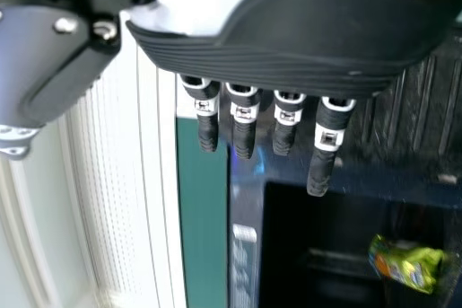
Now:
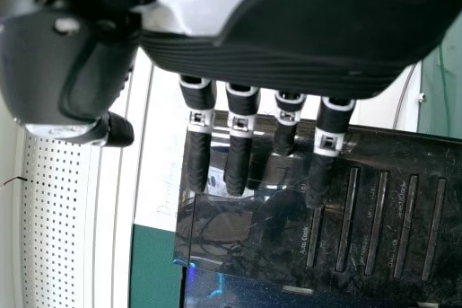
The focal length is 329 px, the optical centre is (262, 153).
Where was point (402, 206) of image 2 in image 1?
[421, 85]
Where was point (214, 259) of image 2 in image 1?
hidden
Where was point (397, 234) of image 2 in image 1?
[416, 111]
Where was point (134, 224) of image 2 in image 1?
[176, 117]
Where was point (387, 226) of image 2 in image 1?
[407, 103]
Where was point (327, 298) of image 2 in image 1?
[355, 169]
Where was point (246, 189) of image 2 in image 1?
hidden
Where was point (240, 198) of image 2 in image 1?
hidden
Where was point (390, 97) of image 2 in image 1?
out of view
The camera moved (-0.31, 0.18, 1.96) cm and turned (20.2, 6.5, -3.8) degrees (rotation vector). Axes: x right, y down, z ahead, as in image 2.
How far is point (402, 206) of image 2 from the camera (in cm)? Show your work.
In image 1: (421, 85)
Lens distortion: too large to triangulate
Depth ≈ 15.4 cm
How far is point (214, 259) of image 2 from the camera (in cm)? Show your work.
In image 1: hidden, so can't triangulate
Depth ≈ 16.5 cm
